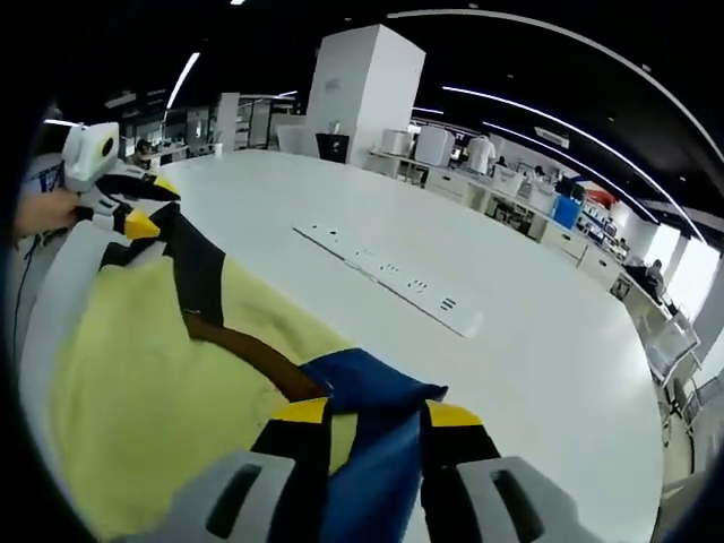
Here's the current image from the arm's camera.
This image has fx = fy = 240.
Depth-wise, of the surface at (334,265) and the surface at (509,131), the nearer is the surface at (334,265).
The surface at (501,215) sits deeper in the scene than the surface at (546,299), by 10.5 ft.
The camera sees the surface at (543,170) at a depth of 13.1 ft.
The surface at (391,103) is at a depth of 7.0 ft.
A string stretched from the surface at (501,215) to the surface at (446,169) would measure 7.3 ft.
The distance between the camera and the surface at (446,169) comes out to 6.3 ft.
